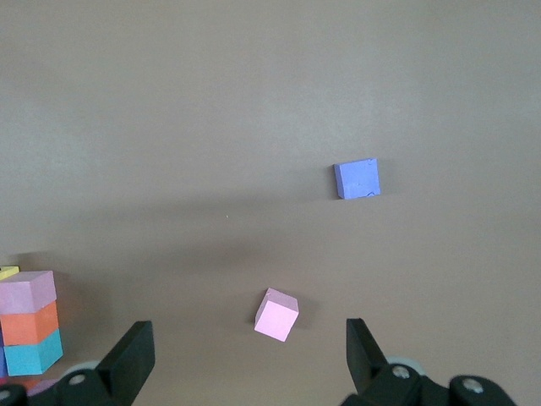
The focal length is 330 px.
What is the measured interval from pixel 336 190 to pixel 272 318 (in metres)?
0.253

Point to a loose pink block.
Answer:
(276, 315)

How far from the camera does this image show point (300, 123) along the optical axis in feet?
1.912

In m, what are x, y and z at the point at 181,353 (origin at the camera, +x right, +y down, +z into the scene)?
(-0.181, 0.298, 0.647)

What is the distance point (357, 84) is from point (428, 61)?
12.8 centimetres

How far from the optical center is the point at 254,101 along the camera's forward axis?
1.898 feet

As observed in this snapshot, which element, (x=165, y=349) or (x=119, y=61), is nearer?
(x=119, y=61)

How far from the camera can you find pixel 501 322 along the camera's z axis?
0.628 meters

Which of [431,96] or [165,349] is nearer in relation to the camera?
[431,96]

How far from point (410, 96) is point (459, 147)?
5.04 inches

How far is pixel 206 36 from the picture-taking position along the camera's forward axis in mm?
565

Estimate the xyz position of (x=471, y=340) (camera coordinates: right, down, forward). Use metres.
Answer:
(0.389, 0.266, 0.634)

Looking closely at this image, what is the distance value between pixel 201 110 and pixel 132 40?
0.169 meters

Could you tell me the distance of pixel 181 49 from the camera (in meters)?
0.568

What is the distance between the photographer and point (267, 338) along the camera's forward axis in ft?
2.099

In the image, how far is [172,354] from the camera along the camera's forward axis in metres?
0.647

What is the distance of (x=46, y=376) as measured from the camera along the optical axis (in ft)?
2.168

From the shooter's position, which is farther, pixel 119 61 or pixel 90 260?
pixel 90 260
